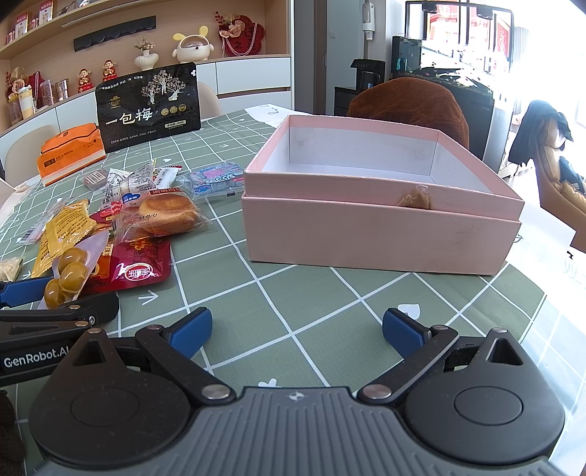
How far off is point column 476, row 175 from whoever took this picture? Write numbers in words.
two hundred ten millimetres
what's the real distance point column 486, row 247 to point column 502, row 306
Write numbers in words.
forty-six millimetres
Which object, point column 331, row 373 or point column 502, row 306, has more distance to the camera?
point column 502, row 306
how far away is point column 486, row 247 from the camera in this shot
Write numbers in words.
one hundred sixty-four millimetres
Camera-to-point column 358, row 15 range? Write numbers in words.
one thousand nine hundred thirty-seven millimetres
